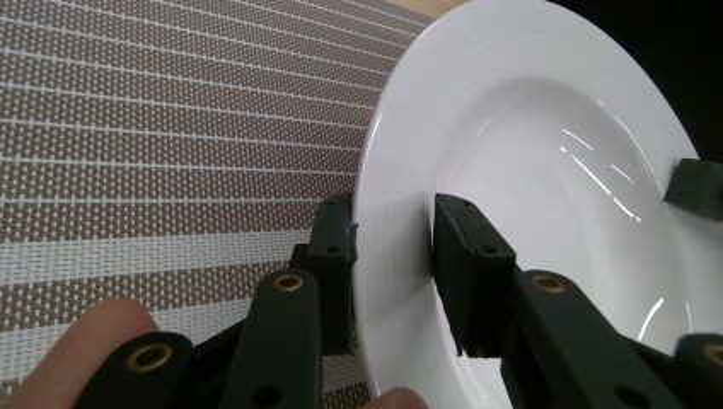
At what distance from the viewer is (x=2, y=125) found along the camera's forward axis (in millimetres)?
106

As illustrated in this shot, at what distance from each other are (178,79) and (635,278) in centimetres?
22.0

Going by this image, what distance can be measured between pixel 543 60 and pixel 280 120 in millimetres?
108

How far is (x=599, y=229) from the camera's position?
176 millimetres

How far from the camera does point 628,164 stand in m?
0.173

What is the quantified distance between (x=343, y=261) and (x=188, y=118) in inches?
3.75

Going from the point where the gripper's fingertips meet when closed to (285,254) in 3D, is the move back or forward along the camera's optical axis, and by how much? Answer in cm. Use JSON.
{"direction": "forward", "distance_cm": 2.0}

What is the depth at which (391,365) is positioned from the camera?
0.084m

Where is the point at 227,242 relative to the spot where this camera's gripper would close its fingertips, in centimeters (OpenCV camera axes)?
(-5.5, 0.5, 1.1)

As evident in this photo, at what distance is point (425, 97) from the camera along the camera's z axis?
100 millimetres

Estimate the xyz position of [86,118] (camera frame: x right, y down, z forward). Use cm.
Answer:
(-8.8, -2.8, 11.8)

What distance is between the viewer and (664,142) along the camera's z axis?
7.04 inches

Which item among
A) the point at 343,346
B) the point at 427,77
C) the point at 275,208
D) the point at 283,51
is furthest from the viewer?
the point at 283,51

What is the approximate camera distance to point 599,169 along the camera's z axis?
17.3 cm

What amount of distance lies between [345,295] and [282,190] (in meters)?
0.075

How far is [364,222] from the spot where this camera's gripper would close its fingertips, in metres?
0.027

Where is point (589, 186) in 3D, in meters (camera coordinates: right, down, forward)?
(0.107, -0.009, 0.173)

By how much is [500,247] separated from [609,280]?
13.8cm

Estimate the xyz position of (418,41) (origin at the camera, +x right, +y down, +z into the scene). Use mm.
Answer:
(15, -44, 100)

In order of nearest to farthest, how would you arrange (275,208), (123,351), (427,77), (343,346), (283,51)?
(123,351) < (343,346) < (427,77) < (275,208) < (283,51)

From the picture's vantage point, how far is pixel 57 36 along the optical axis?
0.405 ft

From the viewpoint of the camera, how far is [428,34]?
0.104 metres

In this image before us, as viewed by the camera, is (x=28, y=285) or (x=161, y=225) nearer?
(x=28, y=285)

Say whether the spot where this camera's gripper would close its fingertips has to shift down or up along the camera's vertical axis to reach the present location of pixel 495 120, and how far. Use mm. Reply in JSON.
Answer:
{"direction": "up", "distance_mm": 40}

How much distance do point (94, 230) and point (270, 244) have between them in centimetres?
5.2

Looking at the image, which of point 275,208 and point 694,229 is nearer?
point 275,208

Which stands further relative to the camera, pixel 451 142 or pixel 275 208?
pixel 275 208
